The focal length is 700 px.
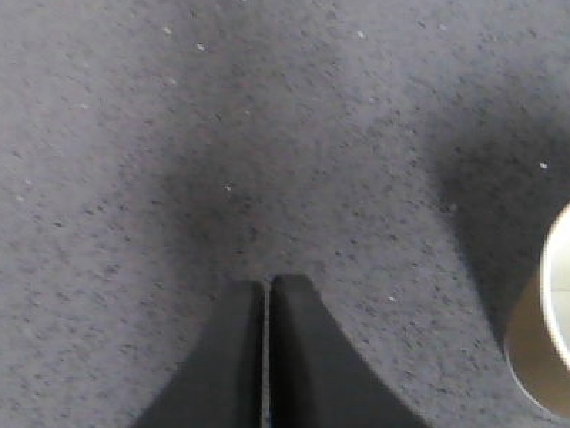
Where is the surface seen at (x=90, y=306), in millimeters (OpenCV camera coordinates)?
(-104, 49, 381)

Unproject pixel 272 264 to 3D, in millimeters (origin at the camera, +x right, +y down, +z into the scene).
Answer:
(-7, 27, 377)

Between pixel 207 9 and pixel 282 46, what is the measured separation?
0.06m

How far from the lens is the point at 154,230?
1.272 ft

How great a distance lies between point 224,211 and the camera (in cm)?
38.8

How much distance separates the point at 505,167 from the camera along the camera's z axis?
1.262 feet

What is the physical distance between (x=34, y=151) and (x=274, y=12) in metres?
0.17

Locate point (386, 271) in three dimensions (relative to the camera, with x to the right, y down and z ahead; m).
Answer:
(0.053, 0.030, 0.371)

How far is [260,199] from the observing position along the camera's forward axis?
38.9 cm

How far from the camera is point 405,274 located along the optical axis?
0.37 meters

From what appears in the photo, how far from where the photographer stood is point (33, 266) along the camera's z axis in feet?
1.29

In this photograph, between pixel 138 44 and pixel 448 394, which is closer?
pixel 448 394

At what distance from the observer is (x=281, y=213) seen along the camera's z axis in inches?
15.16

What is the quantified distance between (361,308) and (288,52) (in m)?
0.16

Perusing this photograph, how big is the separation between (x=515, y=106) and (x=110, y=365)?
26.0cm

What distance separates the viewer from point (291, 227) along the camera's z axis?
382 mm

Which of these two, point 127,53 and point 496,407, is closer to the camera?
point 496,407

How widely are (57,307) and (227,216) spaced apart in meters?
0.10

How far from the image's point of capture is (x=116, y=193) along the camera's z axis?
15.61 inches

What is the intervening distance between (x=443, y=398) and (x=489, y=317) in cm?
4.6
